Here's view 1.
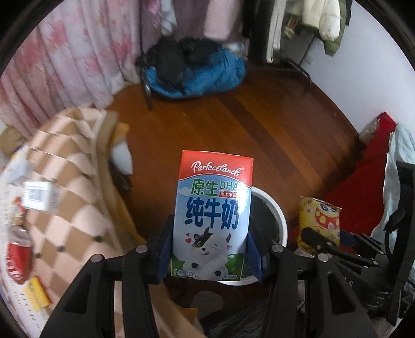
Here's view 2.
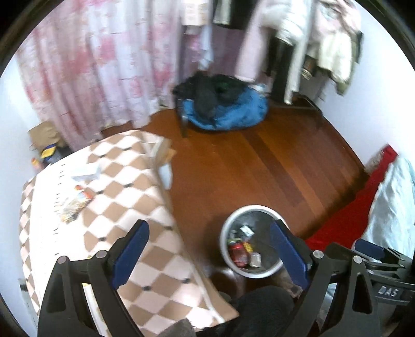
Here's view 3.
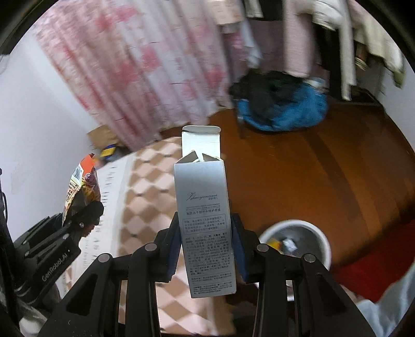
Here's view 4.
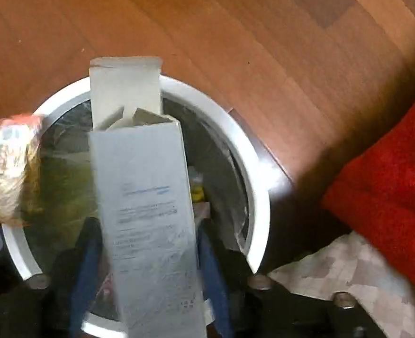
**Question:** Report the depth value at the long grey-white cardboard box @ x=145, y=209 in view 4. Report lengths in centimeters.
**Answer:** Looks like 11.1 centimetres.

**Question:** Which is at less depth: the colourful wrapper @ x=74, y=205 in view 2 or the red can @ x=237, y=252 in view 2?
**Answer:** The colourful wrapper, it seems.

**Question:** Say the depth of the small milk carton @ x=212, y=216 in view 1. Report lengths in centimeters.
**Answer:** I'd estimate 9.8 centimetres.

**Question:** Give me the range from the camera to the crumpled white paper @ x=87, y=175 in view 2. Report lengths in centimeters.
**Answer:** Estimated at 31.9 centimetres.

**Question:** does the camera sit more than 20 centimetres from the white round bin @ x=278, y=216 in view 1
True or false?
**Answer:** True

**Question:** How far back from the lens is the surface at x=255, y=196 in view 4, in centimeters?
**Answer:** Close to 22.7 centimetres.

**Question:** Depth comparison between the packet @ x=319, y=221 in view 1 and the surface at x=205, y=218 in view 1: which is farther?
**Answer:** The packet @ x=319, y=221 in view 1 is the more distant one.

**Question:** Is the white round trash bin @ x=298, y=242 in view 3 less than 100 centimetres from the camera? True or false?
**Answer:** True

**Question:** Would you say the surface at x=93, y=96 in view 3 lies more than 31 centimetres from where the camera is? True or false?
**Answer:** True

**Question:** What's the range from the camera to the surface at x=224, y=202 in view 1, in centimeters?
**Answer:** Its depth is about 10.0 centimetres.

